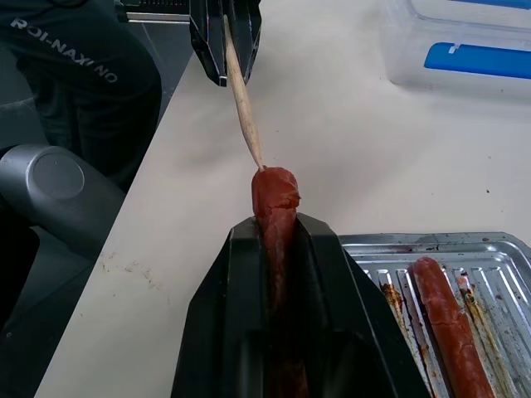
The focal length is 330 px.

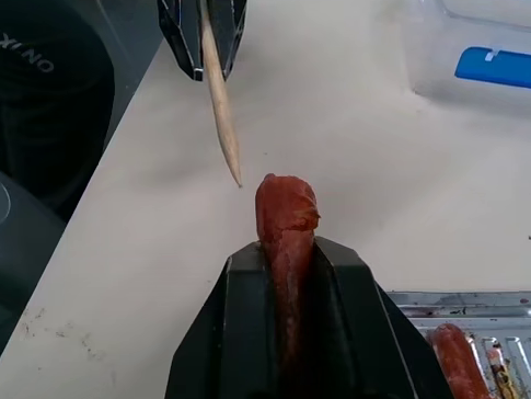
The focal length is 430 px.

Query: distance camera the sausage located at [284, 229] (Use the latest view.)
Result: 8.5cm.
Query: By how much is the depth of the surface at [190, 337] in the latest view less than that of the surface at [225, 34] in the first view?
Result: 7.8cm.
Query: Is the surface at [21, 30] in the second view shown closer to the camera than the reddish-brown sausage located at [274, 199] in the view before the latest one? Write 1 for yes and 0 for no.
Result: 0
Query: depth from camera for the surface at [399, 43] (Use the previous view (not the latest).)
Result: 29.3cm.
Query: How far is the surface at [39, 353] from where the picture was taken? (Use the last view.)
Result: 17.4cm.
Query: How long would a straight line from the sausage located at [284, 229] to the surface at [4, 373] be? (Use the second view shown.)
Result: 14.7cm.
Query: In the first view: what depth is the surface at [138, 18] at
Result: 18.6cm.
